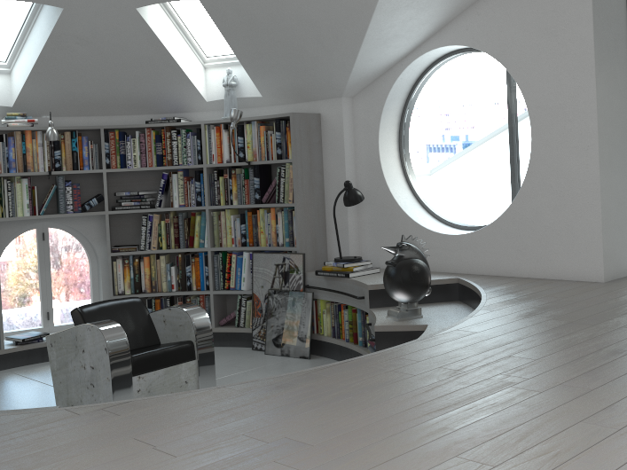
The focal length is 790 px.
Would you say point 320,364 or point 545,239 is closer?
point 545,239

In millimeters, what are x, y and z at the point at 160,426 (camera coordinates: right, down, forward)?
(-508, 636, 2678)

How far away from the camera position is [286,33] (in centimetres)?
605

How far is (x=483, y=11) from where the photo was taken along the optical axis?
18.7ft

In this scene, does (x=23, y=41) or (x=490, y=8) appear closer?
(x=490, y=8)

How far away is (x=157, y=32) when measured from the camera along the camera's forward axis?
6.57 meters

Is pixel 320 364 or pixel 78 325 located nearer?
pixel 78 325

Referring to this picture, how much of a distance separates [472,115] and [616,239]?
103 ft

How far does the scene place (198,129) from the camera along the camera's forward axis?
23.5ft

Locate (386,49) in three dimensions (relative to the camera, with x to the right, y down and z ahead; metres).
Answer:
(0.57, -1.45, 6.03)

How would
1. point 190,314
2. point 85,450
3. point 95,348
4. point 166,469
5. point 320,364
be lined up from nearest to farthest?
1. point 166,469
2. point 85,450
3. point 95,348
4. point 190,314
5. point 320,364

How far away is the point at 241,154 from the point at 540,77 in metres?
2.78

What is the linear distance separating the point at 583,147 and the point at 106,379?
343 centimetres

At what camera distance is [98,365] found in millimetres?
4934

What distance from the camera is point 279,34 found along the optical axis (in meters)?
6.10

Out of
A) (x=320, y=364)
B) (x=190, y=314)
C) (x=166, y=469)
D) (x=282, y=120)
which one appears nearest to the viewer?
(x=166, y=469)

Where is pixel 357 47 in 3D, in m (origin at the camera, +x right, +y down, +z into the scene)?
(0.33, -1.42, 5.87)

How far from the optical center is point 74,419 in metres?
2.83

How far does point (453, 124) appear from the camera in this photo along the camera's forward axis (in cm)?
3597

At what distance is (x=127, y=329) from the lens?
550cm

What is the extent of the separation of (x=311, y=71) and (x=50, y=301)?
10.8 ft

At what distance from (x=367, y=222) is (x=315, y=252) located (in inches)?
20.8

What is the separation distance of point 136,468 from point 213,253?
499 cm
